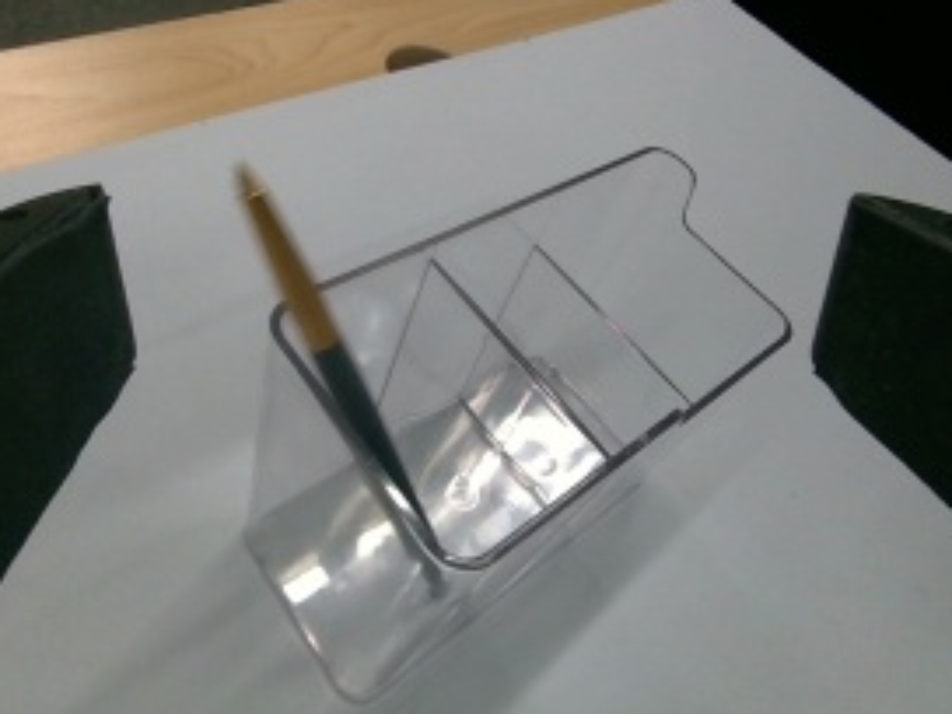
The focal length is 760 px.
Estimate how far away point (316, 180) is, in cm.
31.8
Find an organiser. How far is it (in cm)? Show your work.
Location: (551, 330)
Endpoints: (256, 558), (685, 220)
Size in the image = √((685 − 256)² + (558 − 220)²) = 546 px
Actual size ≈ 15.2 cm
Distance = focal length × actual size / size in the image = 760 × 15.2 / 546 = 21.2 cm
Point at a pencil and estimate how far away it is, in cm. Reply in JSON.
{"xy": [292, 281], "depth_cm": 14.2}
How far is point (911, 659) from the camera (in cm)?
24.3
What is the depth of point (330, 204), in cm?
31.1
